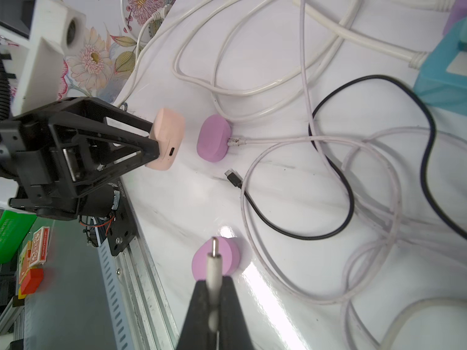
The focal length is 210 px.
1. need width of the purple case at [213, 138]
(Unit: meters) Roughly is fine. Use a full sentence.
Side to side, the width of the purple case at [213, 138] is about 0.04 m.
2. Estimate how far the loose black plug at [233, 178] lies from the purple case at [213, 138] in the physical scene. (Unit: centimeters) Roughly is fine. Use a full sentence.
The distance of the purple case at [213, 138] from the loose black plug at [233, 178] is about 6 cm.
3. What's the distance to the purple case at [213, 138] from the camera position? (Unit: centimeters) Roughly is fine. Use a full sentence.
Relative to the camera, the purple case at [213, 138] sits at a depth of 27 cm.
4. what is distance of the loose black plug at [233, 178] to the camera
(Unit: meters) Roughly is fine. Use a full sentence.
The distance from the camera to the loose black plug at [233, 178] is 0.26 m.
